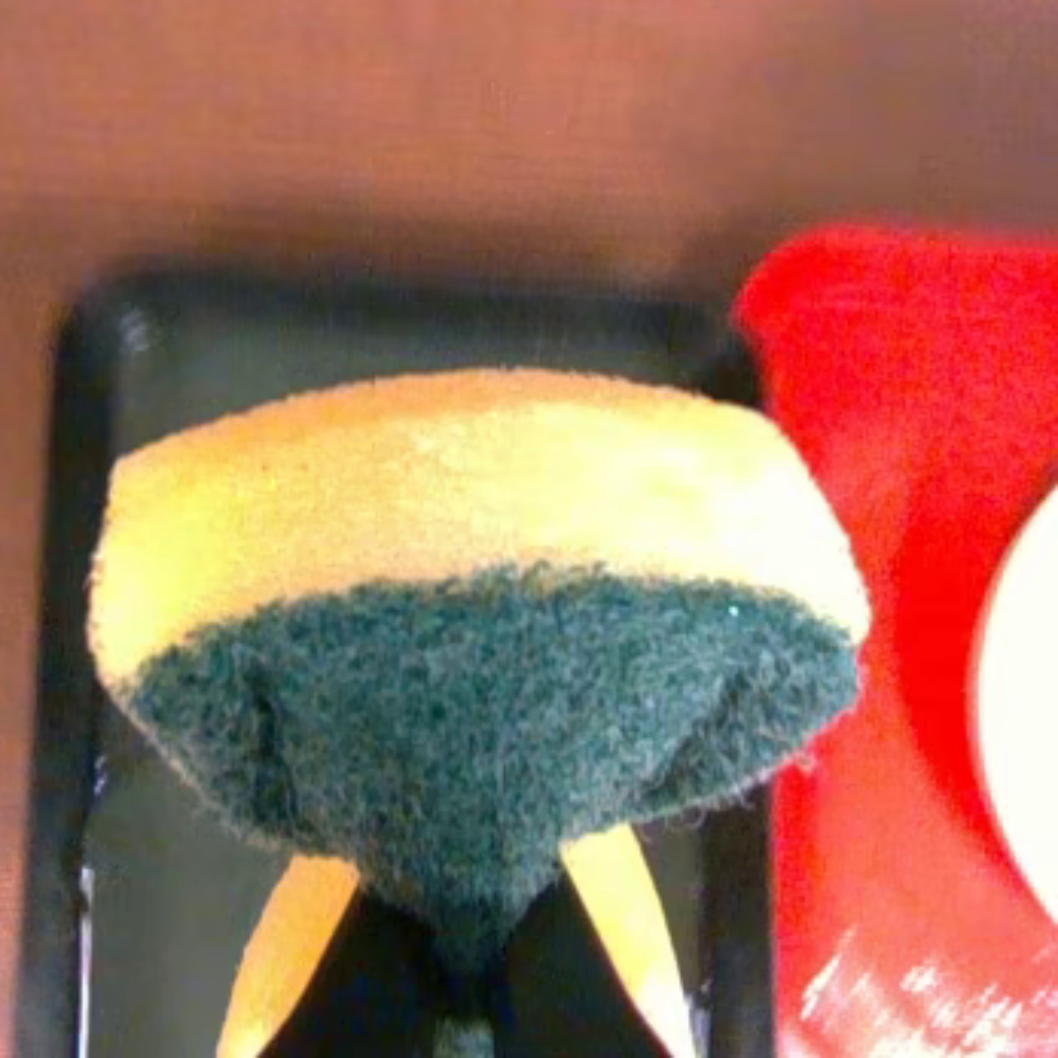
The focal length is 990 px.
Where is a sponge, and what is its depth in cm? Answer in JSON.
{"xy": [477, 629], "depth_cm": 6.5}
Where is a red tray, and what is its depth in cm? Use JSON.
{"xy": [965, 355], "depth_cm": 32.2}
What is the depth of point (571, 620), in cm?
6.6
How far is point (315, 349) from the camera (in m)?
0.293
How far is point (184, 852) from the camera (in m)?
0.273
